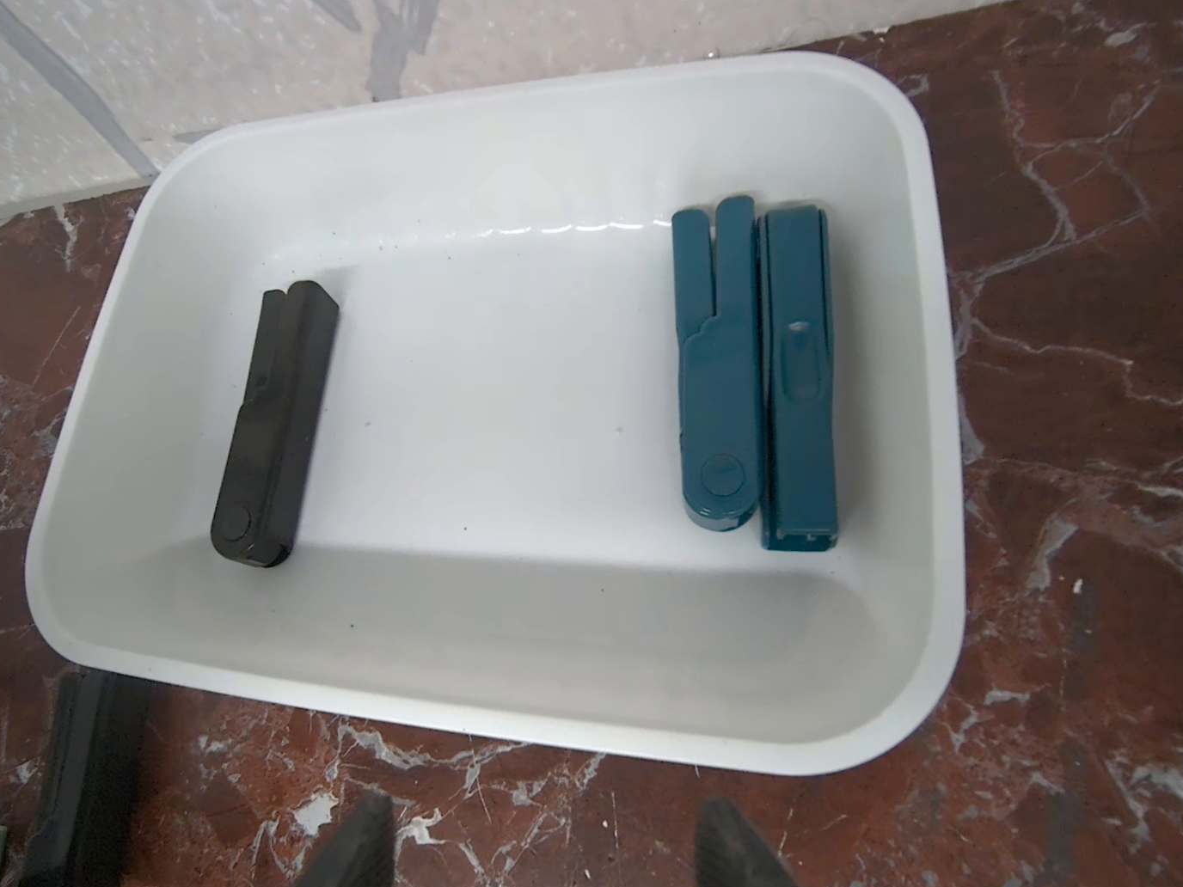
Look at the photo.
Edge to edge, the storage box at (934, 373) spans 25.1 centimeters.
The span of the storage box at (934, 373) along its longest direction is 35.7 centimeters.
The picture puts the storage box at (934, 373) at a depth of 18.2 centimeters.
